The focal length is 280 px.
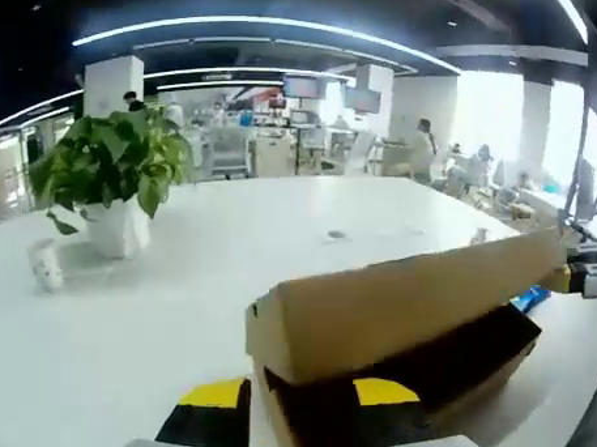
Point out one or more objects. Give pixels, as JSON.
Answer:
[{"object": "lid", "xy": [395, 305]}]

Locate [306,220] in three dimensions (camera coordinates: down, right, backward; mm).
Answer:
(-9, 20, -708)

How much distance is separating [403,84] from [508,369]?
23.227 ft

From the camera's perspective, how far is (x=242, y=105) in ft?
19.274

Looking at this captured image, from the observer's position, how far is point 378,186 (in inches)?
43.40

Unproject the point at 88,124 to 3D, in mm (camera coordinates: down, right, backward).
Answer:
(-187, -364, -357)

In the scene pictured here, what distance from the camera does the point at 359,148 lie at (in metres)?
2.671

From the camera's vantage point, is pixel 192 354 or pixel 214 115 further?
pixel 214 115

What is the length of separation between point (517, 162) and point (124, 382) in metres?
5.413

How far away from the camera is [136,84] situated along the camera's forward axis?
4.307 meters

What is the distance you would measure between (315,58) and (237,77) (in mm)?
1910

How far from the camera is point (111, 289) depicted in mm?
390

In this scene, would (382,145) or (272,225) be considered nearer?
(272,225)

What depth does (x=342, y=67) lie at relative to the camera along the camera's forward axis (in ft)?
19.899

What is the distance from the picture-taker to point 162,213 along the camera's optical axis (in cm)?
72.9

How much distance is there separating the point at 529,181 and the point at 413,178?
197.9 cm

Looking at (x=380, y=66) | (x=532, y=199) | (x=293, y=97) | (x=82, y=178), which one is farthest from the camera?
(x=380, y=66)

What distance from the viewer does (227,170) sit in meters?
3.088
